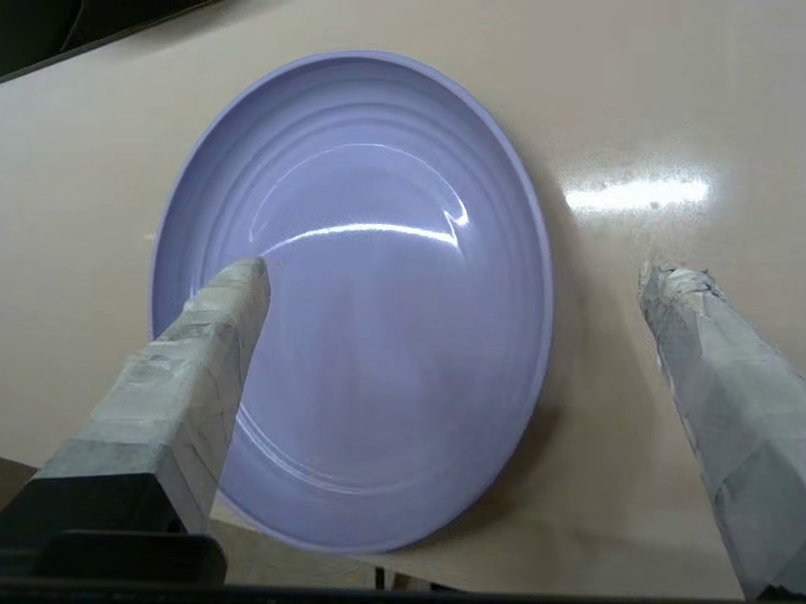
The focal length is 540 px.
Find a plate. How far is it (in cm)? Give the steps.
Location: (355, 294)
Edges: (263, 80), (456, 517)
Size in pixels = sqrt((456 - 263)**2 + (517 - 80)**2) = 478 px
Actual size ~ 18.8 cm
Depth = focal length * actual size / size in pixels = 540 * 18.8 / 478 = 21.2 cm
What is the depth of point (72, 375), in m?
0.33
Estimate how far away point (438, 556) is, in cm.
21.2
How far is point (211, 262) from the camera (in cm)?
26.4
